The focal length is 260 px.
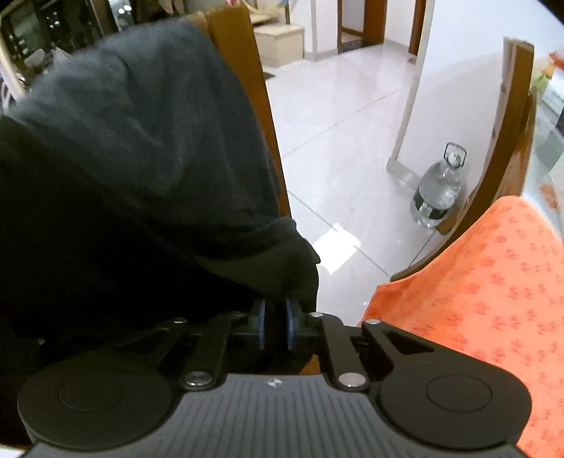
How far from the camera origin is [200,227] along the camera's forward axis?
0.17 metres

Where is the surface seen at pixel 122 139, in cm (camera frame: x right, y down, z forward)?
(-8.2, -5.4, 11.7)

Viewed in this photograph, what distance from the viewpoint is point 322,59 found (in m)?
1.94

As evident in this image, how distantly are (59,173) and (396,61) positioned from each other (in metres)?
2.82

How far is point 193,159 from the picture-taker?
0.15 meters

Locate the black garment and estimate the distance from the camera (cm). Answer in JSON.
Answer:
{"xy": [140, 197], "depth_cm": 13.3}

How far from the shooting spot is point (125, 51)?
0.359 ft

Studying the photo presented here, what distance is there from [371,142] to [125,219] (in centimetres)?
142.6

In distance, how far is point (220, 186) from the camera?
170 mm

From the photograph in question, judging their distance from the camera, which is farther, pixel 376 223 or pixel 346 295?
pixel 376 223

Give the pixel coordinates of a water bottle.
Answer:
(437, 190)

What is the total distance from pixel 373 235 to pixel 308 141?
0.64 metres

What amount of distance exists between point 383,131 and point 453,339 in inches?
59.20

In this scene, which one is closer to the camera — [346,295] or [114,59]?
[114,59]

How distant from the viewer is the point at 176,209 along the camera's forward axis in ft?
0.50

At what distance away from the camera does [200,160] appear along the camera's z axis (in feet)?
0.51

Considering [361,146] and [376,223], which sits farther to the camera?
[361,146]

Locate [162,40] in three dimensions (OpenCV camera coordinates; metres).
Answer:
(-0.070, -0.123, 0.117)

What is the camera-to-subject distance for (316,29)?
166.4cm
